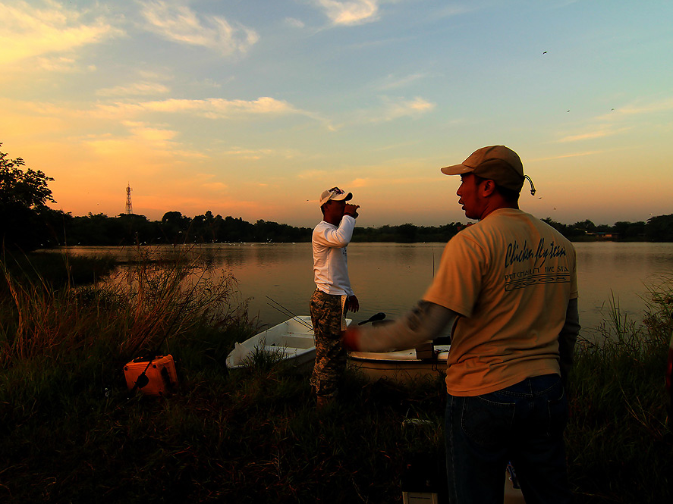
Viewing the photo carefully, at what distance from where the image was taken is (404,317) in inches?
60.9

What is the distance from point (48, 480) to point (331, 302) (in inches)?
100

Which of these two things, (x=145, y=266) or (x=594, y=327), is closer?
(x=145, y=266)

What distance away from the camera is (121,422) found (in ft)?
12.3

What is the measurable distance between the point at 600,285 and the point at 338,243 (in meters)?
19.7

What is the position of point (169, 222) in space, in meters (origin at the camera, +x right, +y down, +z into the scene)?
(-2.71, -0.48, 6.78)

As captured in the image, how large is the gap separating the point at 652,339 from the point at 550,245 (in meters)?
6.18

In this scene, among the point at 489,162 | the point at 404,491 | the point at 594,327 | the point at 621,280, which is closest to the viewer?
the point at 489,162

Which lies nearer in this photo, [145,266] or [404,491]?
[404,491]

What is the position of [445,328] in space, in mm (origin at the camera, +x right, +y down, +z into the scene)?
(401, 281, 1523)

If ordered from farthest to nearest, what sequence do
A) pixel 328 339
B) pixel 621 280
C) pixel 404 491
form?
pixel 621 280 → pixel 328 339 → pixel 404 491

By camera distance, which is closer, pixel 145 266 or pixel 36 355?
pixel 36 355

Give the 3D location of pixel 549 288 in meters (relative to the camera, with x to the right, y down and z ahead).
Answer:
(0.83, 0.14, 1.60)

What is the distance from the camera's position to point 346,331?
178 cm

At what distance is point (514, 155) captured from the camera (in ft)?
5.59

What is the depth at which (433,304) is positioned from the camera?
148 centimetres

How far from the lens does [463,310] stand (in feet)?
4.77

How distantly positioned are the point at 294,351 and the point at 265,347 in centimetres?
48

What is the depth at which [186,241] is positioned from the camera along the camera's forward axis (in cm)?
660

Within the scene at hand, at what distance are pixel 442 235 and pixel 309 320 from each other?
4168 millimetres

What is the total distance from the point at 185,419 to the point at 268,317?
9.95 m

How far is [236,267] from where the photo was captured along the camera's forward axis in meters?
29.8

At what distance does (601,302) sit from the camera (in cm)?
1543
